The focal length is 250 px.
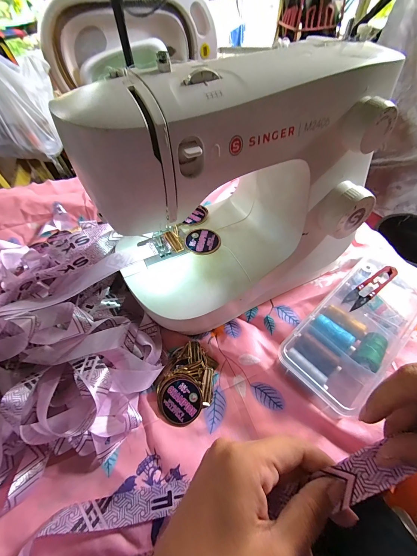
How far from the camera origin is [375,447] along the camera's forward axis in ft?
0.527

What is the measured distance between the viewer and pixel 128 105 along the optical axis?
0.183m

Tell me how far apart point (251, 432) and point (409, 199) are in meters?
1.481

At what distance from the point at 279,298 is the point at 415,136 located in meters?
1.299

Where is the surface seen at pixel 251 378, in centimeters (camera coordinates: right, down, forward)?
(5.4, 12.7, 32.1)

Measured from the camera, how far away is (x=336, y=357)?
12.35 inches

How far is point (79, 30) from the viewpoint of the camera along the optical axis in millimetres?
1185

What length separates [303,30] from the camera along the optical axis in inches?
53.74

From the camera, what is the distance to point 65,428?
0.899 feet

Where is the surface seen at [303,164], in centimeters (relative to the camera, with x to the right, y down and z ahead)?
(10.4, -12.3, 27.6)

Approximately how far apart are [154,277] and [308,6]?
181.1 cm

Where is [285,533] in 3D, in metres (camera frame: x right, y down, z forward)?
(0.041, 0.136, 0.135)

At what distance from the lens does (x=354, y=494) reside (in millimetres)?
160

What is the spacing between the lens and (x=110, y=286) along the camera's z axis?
1.175ft

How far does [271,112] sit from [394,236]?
3.934ft

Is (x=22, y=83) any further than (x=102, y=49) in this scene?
No

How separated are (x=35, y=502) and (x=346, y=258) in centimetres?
52.0

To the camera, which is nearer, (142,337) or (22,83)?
(142,337)

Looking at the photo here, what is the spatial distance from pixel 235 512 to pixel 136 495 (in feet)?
0.595

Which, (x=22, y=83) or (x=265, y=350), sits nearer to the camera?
(x=265, y=350)

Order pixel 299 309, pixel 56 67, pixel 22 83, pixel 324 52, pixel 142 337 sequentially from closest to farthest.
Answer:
pixel 324 52, pixel 142 337, pixel 299 309, pixel 22 83, pixel 56 67

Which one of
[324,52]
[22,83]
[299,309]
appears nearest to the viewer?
[324,52]

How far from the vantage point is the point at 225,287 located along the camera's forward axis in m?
0.323
